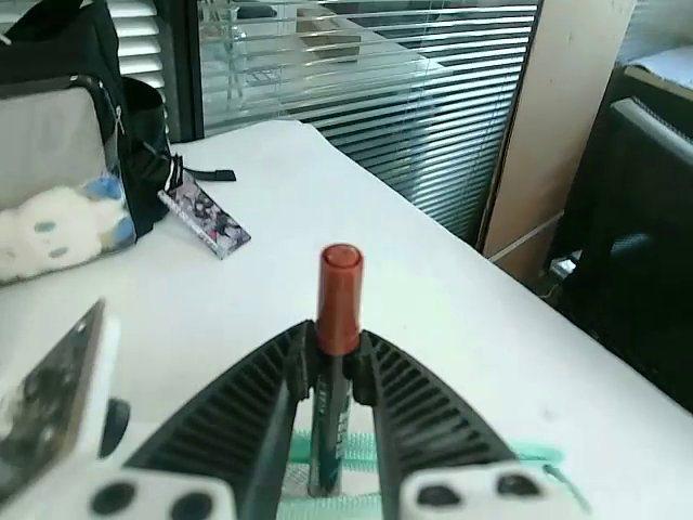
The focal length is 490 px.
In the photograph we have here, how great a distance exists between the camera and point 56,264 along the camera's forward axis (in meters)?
0.459

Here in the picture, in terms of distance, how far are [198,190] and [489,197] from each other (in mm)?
805

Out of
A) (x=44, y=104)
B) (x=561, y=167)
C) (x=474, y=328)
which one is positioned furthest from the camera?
(x=561, y=167)

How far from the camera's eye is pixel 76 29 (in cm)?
41.3

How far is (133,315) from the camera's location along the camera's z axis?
0.447m

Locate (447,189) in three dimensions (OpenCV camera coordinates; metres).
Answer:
(0.234, -0.186, 1.268)

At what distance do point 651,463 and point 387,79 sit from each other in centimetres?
76.3

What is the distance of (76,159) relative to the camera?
42.9cm

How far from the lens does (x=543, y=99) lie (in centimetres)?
109.8

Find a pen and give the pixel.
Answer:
[327, 428]

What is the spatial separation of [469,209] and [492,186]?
0.238 meters

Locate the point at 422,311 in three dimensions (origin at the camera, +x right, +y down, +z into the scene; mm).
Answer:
(68, 53, 508)

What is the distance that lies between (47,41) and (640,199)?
592 millimetres

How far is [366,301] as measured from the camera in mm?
506

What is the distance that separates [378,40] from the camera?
874 millimetres

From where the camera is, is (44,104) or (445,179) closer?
(44,104)

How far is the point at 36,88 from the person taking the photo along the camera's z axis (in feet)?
1.259

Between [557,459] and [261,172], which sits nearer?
[557,459]
